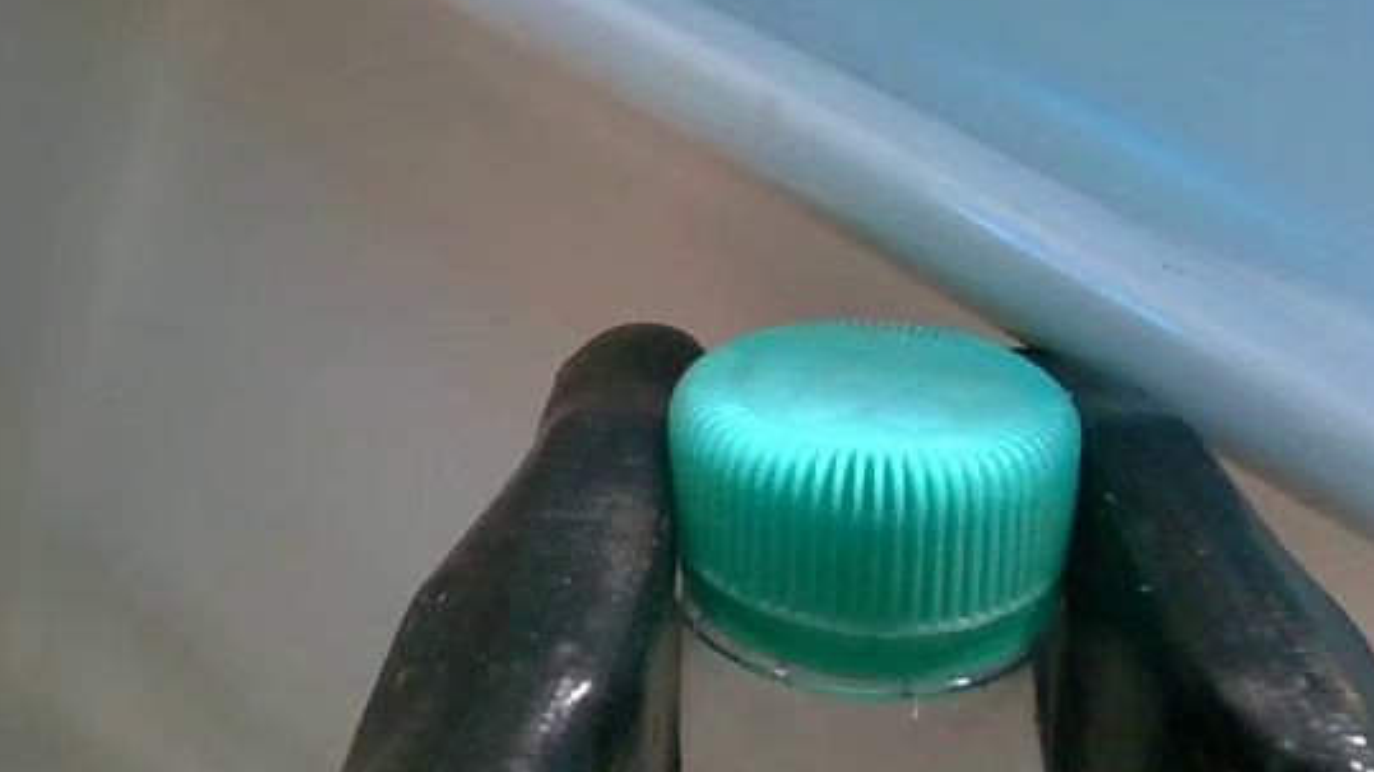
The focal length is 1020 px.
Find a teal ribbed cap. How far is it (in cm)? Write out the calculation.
Location: (875, 477)
Edges: (674, 482), (1068, 518)
Size in pixels = sqrt((1068 - 674)^2 + (518 - 482)^2) = 396 px
Actual size ≈ 2.7 cm
Distance from the camera = focal length * actual size / size in pixels = 1020 * 2.7 / 396 = 7.0 cm
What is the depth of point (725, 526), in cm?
6.7
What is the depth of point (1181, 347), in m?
0.078
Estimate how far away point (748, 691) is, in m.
0.071
